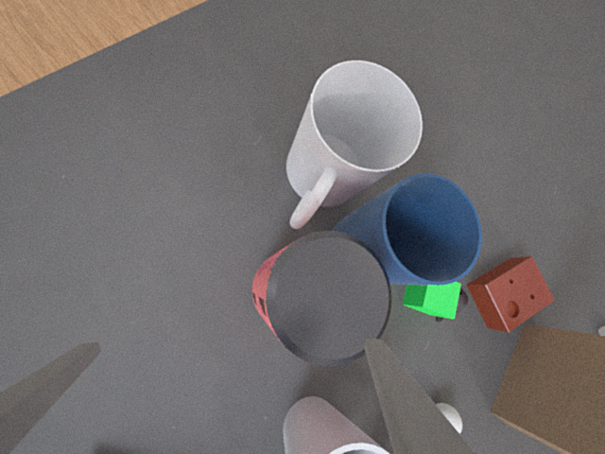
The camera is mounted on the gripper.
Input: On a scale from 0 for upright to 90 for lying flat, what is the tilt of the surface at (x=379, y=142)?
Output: 1 degree
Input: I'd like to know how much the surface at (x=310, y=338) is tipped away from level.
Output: 0 degrees
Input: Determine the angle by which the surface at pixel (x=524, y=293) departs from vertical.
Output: 90 degrees
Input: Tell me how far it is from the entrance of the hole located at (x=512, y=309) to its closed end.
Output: 0.5 centimeters
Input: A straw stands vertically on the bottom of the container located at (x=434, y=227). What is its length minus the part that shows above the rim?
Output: 10.3 centimeters
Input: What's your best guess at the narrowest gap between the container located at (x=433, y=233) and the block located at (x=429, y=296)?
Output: 2.5 centimeters
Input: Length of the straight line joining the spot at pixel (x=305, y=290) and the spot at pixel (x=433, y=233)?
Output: 13.4 centimeters
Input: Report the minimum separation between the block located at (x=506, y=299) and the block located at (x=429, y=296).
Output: 3.5 centimeters
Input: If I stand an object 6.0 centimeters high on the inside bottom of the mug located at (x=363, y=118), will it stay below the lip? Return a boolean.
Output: True
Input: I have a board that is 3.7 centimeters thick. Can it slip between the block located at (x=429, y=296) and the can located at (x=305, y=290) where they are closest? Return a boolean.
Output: True
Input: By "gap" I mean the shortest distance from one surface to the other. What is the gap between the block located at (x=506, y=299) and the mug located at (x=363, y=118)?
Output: 15.1 centimeters
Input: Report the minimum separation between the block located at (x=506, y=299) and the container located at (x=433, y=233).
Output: 9.0 centimeters
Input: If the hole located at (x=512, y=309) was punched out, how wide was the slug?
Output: 1.6 centimeters
